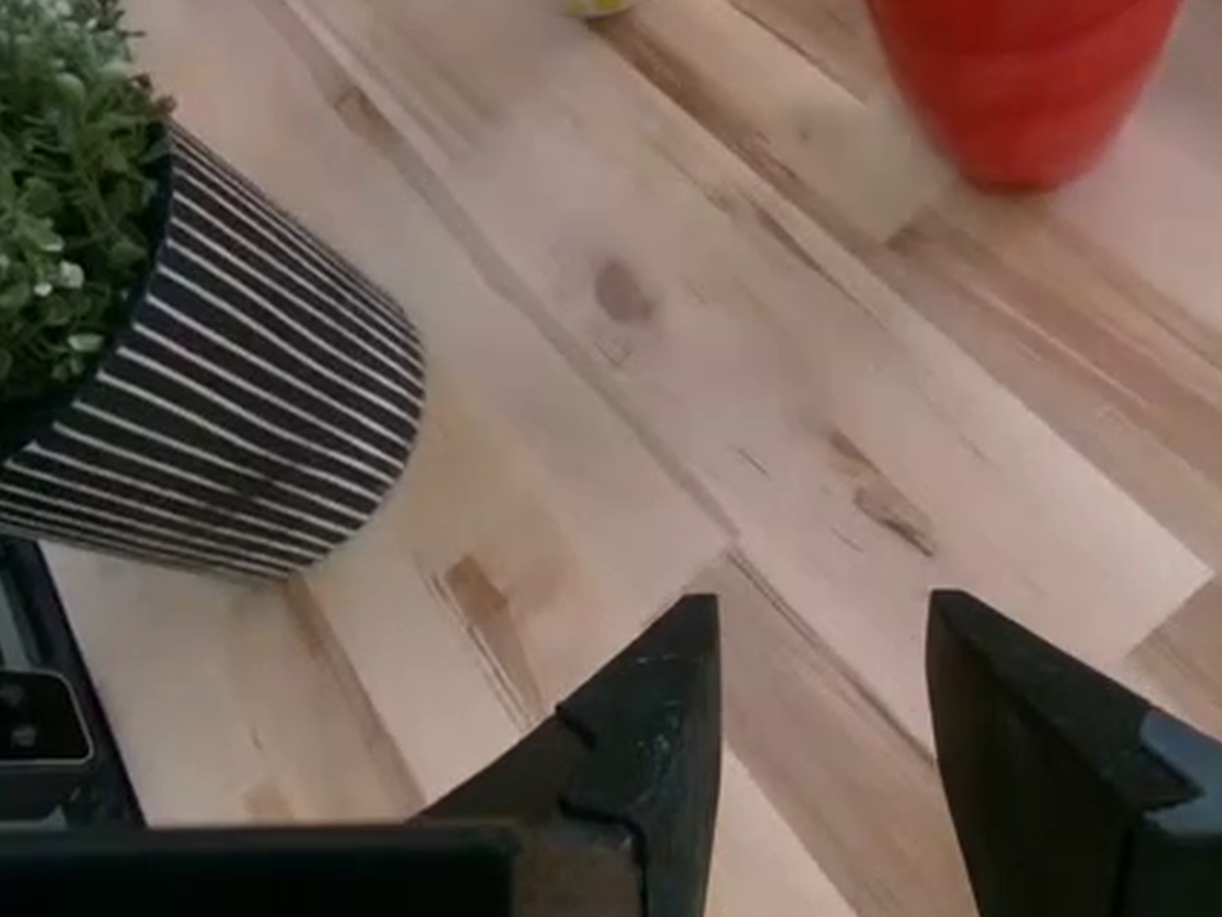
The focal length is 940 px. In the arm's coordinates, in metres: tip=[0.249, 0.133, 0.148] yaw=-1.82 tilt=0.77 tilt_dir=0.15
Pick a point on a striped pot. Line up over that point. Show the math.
Striped pot: at (217, 459)
Where the gripper would land: (992, 729)
Offset right in the picture: about -0.207 m
Offset up in the picture: about 0.076 m
Picture right, in the arm's axes = (cos(yaw), sin(yaw)) = (cos(-1.82), sin(-1.82)) = (-0.247, -0.969)
Picture up, in the arm's axes = (-sin(yaw), cos(yaw)) = (0.969, -0.247)
Move = offset right * picture right + offset up * picture up = -0.207 * (-0.247, -0.969) + 0.076 * (0.969, -0.247) = (0.125, 0.182) m
New position = tip + move = (0.249, 0.133) + (0.125, 0.182) = (0.374, 0.315) m
Length of the move = sqrt(0.125^2 + 0.182^2) = 0.221 m
Lined up before the move (within 0.02 m)? 0.221 >= 0.02, so no
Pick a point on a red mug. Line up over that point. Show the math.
Red mug: at (1024, 36)
Where the gripper would land: (992, 729)
Offset right in the picture: about 0.031 m
Offset up in the picture: about 0.159 m
Picture right, in the arm's axes = (cos(yaw), sin(yaw)) = (cos(-1.82), sin(-1.82)) = (-0.247, -0.969)
Picture up, in the arm's axes = (-sin(yaw), cos(yaw)) = (0.969, -0.247)
Move = offset right * picture right + offset up * picture up = 0.031 * (-0.247, -0.969) + 0.159 * (0.969, -0.247) = (0.146, -0.069) m
New position = tip + move = (0.249, 0.133) + (0.146, -0.069) = (0.395, 0.064) m
Length of the move = sqrt(0.146^2 + (-0.069)^2) = 0.161 m
Lined up before the move (within 0.02 m)? 0.161 >= 0.02, so no
